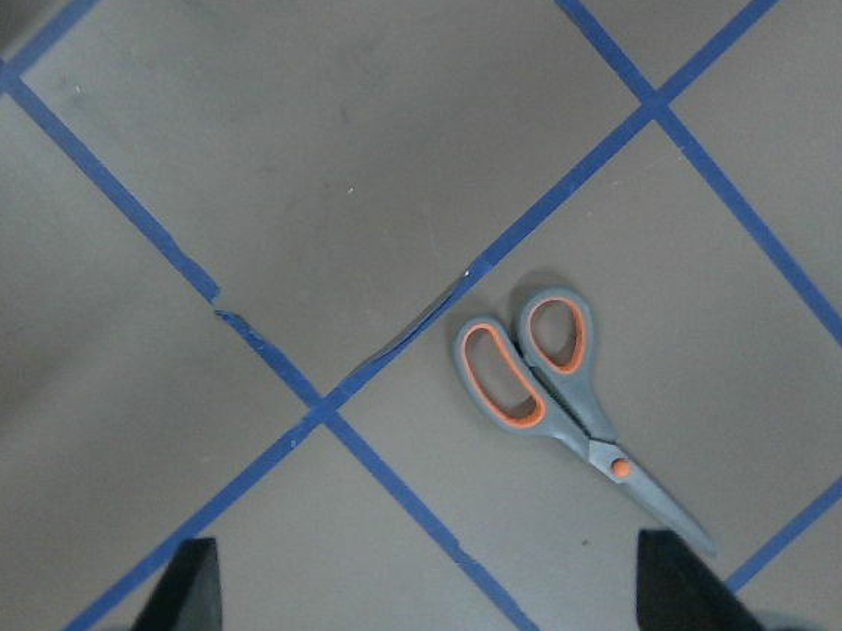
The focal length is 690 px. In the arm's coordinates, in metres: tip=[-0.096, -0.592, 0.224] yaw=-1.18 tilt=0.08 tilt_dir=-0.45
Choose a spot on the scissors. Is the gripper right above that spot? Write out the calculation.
Scissors: at (562, 408)
Spot straight below the gripper: (375, 387)
Error right in the image ≈ 0.098 m
Error up in the image ≈ -0.013 m
Image right, in the arm's axes = (cos(yaw), sin(yaw)) = (cos(-1.18), sin(-1.18)) = (0.381, -0.925)
Image up, in the arm's axes = (-sin(yaw), cos(yaw)) = (0.925, 0.381)
Move = error right × image right + error up × image up = 0.098 × (0.381, -0.925) + (-0.013) × (0.925, 0.381) = (0.025, -0.096) m
Goal = tip + move = (-0.096, -0.592) + (0.025, -0.096) = (-0.071, -0.688) m
Distance to move = √(0.025² + (-0.096)²) = 0.099 m
Lined up (within 0.02 m)? 0.099 ≥ 0.02, so no
